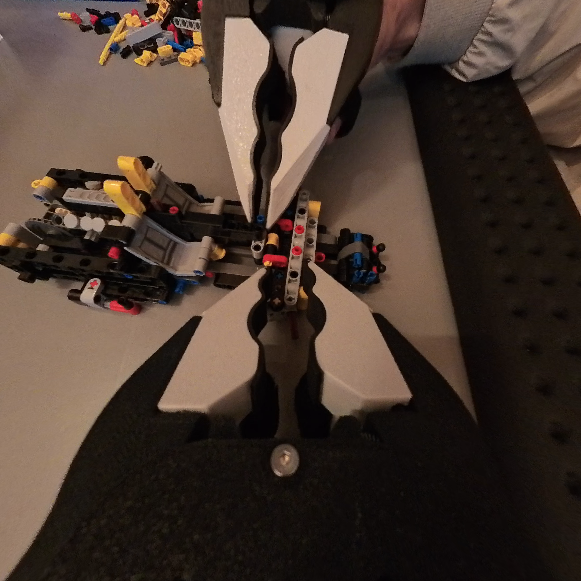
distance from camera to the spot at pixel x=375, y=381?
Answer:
About 0.070 meters from the camera.
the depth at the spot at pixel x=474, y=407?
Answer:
Looks like 0.144 meters.
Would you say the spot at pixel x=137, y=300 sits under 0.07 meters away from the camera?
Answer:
Nope
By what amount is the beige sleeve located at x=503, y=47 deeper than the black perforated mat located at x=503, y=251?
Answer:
0.043 meters farther.
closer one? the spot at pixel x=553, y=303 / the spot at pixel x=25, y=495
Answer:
Should be the spot at pixel x=25, y=495.
